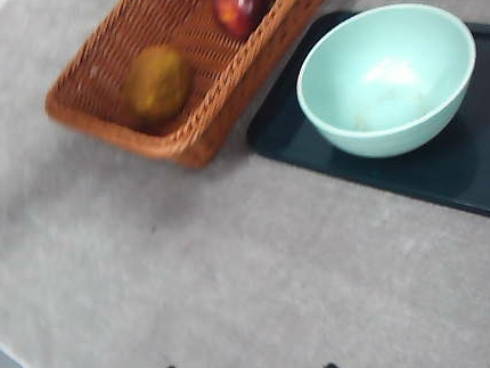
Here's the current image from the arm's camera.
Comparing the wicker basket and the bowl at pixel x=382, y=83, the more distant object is the wicker basket.
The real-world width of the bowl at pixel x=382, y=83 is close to 4.7 inches.
